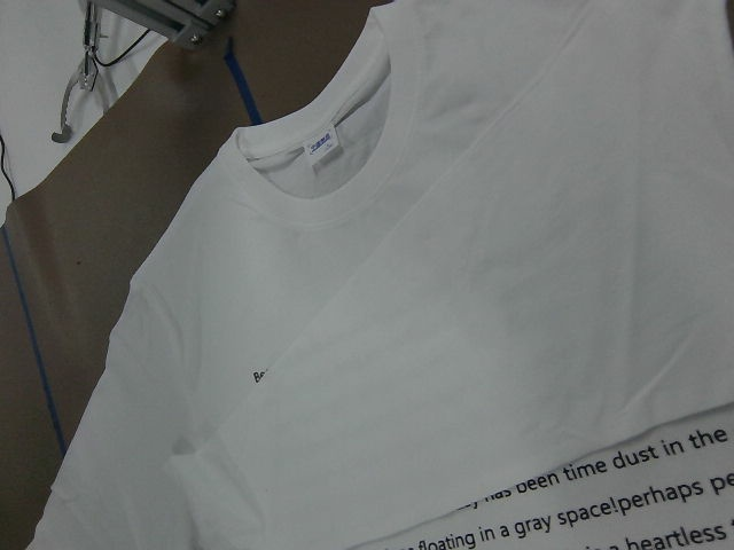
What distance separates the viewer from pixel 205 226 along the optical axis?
47.5cm

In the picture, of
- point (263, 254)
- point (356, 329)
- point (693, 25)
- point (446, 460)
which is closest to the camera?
point (693, 25)

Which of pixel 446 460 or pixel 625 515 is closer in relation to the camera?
pixel 625 515

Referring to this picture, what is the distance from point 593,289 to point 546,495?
5.11 inches

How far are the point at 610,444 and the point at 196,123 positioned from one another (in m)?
0.416

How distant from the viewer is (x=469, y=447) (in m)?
0.350

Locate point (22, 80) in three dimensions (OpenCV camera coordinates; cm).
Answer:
(-53.3, -29.7, 81.4)

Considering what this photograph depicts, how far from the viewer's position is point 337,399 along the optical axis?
40.3 centimetres

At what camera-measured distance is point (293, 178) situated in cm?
42.6

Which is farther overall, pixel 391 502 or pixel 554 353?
pixel 391 502

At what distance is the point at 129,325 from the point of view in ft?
1.736

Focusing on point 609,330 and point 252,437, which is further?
point 252,437

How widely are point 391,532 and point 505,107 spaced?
30.3cm

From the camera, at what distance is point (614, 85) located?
303mm

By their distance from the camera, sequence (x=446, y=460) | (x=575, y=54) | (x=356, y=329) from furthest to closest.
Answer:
1. (x=356, y=329)
2. (x=446, y=460)
3. (x=575, y=54)

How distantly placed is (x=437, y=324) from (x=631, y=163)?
15.4cm

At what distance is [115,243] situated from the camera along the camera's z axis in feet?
1.772

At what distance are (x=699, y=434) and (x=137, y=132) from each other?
1.709 ft

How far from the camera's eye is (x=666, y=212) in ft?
0.952

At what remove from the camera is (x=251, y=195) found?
0.447 meters

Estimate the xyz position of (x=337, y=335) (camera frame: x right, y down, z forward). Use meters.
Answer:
(-0.023, 0.047, 0.404)

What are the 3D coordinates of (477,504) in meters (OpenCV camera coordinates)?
(0.072, 0.152, 0.348)

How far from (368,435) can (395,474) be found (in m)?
0.033
